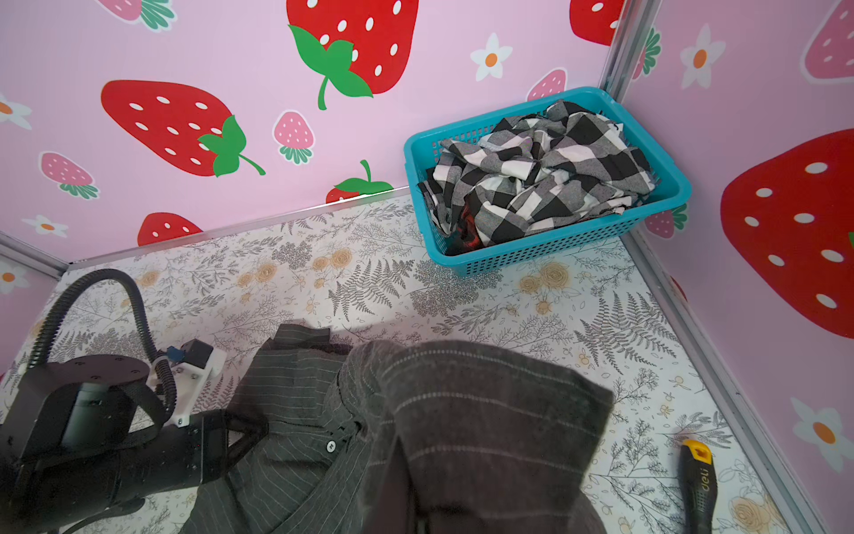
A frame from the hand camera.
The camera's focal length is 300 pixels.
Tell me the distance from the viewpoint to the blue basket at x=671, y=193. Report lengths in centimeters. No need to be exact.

39 cm.

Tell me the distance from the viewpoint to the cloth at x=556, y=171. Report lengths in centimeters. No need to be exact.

42 cm.

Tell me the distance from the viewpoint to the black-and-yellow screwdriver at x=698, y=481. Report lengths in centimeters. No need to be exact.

30 cm.

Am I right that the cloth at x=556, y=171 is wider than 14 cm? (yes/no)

Yes.

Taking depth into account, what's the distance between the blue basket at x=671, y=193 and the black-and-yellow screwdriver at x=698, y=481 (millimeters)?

310 mm.

